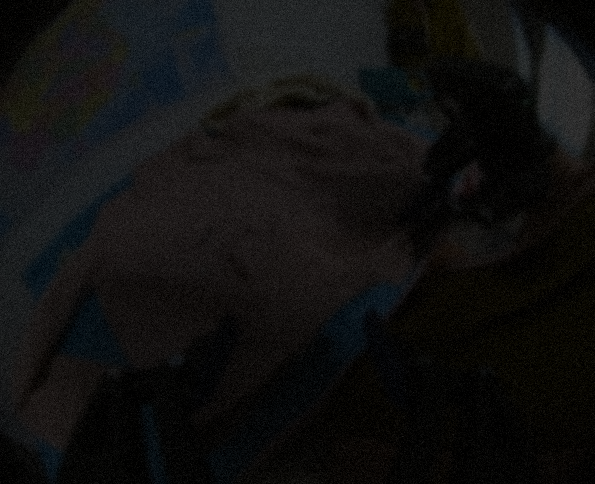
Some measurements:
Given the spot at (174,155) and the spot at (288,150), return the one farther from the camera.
The spot at (174,155), I'd say.
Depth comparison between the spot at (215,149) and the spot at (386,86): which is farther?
The spot at (386,86) is farther.
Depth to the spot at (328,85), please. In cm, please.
It's about 45.5 centimeters away.
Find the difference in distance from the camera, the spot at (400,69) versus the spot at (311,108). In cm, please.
Roughly 11.5 centimeters.
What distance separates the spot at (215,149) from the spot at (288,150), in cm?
Somewhere around 17.4 centimeters.
